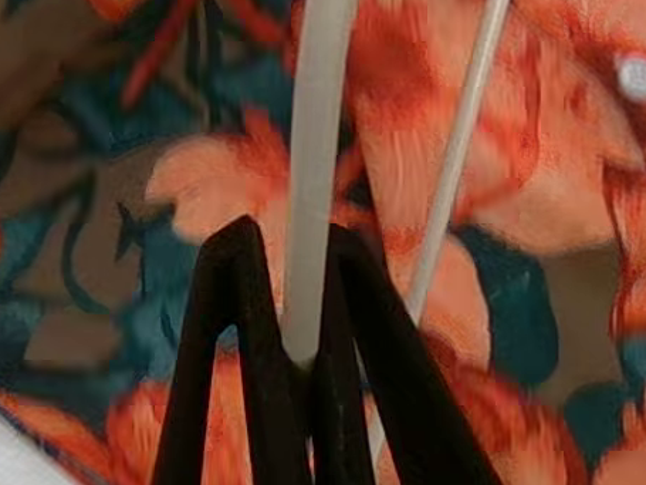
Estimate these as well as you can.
**Question:** How far away from the viewer does the spot at (443,233) sit? Roughly is fine. Tell me briefly.
**Answer:** Roughly 28 cm from the viewpoint.

**Question:** How far is the spot at (514,121) to the spot at (149,47)? Roughly is fine. Tell me briefly.
**Answer:** Roughly 11 cm in a straight line.

**Question:** What distance separates the spot at (64,441) from the camera? Roughly is fine. Tell me briefly.
**Answer:** I'd estimate 26 cm.

**Question:** From the camera, how far is the spot at (349,258)? Roughly is fine. Tell me briefly.
**Answer:** It's about 11 cm away.

**Question:** Is the camera more than 60 cm away from the spot at (514,121)? Answer yes or no.
**Answer:** No

**Question:** Can you tell if the spot at (149,47) is more than 20 cm away from the camera? Answer yes or no.
**Answer:** Yes

**Question:** Tell me the distance between the spot at (435,104) and the spot at (528,366). Roughly is fine. Tell me briefly.
**Answer:** Somewhere around 8 cm.

**Question:** Along the viewing direction, how far away is the spot at (435,104)? Roughly is fine. Tell me briefly.
**Answer:** Around 27 cm.

